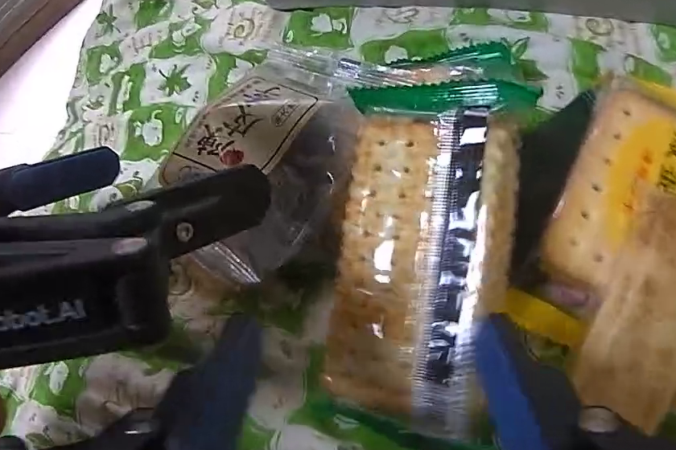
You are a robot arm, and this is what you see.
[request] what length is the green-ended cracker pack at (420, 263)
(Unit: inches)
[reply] approximately 3.6in
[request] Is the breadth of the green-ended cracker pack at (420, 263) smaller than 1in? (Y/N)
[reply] N
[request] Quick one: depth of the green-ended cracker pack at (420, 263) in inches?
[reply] approximately 5.3in
